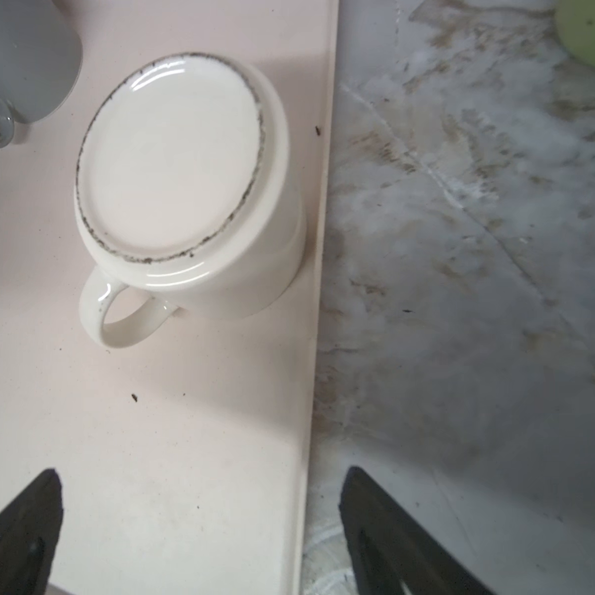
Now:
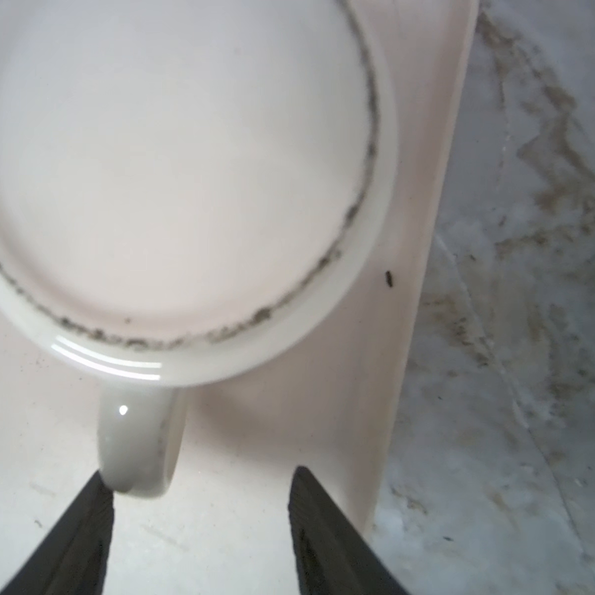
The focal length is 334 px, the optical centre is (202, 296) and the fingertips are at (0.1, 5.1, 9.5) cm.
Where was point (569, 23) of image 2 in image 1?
out of view
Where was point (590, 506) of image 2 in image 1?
[541, 257]
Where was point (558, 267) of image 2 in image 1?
[462, 82]
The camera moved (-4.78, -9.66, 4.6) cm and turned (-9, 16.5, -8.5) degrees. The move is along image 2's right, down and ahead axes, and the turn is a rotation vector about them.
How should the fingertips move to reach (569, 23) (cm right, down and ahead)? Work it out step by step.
Match in image 1: out of view, so can't triangulate
Depth ≈ 13.4 cm
Right of the camera ≈ 14.8 cm
Down from the camera ≈ -10.2 cm
From the fingertips = (right, down, depth) − fingertips = (14.8, -10.2, 13.4) − (0.1, 5.1, 9.5) = (14.7, -15.3, 3.9) cm
Between the fingers? no
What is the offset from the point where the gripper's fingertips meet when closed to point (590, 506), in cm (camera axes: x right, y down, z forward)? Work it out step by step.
Match in image 1: (541, 257)
Lens distortion: small
With the camera's turn undone = (541, 257) rotated by (9, -16.5, 8.5) degrees = (395, 251)
Disparity in y = 251 − 506 = -255 px
Pixels from centre = 251 − 296 = -45 px
Depth = (focal length × move down − pixels from centre × move ahead) ÷ disparity = (334 × (-9.66) − (-45) × 4.6) ÷ (-255) = (-3226.44 − (-207)) ÷ (-255) = -3019.44 ÷ (-255) = 11.8 cm
Right of the camera ≈ 13.8 cm
Down from the camera ≈ 6.9 cm
From the fingertips = (right, down, depth) − fingertips = (13.8, 6.9, 11.8) − (0.1, 5.1, 9.5) = (13.7, 1.8, 2.3) cm
Between the fingers? no
